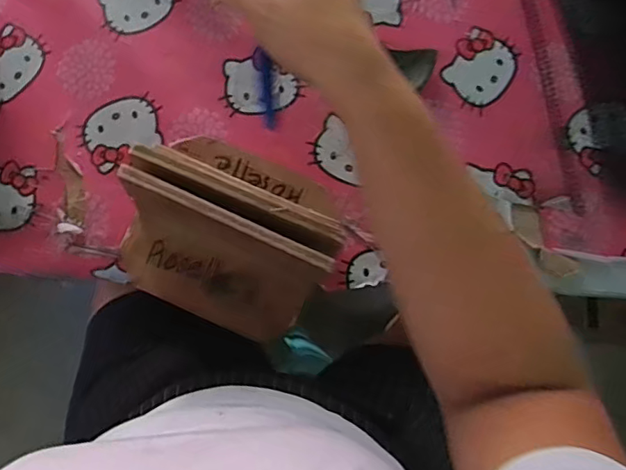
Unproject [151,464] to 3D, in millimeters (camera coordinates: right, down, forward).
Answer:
(-84, 118, 264)

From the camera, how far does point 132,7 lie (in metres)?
0.57

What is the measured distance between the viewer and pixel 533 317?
13.53 inches

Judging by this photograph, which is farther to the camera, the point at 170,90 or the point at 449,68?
the point at 449,68

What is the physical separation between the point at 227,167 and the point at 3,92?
0.26 metres

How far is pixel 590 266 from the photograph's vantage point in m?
0.59

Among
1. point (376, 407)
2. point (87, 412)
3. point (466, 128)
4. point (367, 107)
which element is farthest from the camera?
point (466, 128)

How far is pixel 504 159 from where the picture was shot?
59.9 cm

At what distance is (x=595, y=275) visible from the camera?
599 millimetres

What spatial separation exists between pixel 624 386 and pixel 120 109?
1117 millimetres

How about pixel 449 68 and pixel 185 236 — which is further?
pixel 449 68

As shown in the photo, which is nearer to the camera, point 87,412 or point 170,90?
point 87,412

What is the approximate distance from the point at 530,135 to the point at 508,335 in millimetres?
325

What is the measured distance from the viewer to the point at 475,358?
356 millimetres

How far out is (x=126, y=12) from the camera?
0.56m

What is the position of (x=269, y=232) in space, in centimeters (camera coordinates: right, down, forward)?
(-3.7, -0.2, 42.3)

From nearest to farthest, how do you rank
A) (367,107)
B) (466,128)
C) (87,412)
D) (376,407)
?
(367,107) < (87,412) < (376,407) < (466,128)

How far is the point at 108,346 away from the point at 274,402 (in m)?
0.24

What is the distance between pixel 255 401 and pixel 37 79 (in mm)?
409

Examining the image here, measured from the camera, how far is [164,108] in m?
0.55

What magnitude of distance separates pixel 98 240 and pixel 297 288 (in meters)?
0.21

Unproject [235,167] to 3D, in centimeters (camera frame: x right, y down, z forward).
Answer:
(-8.2, -7.0, 54.4)

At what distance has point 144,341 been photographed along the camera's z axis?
0.54 m
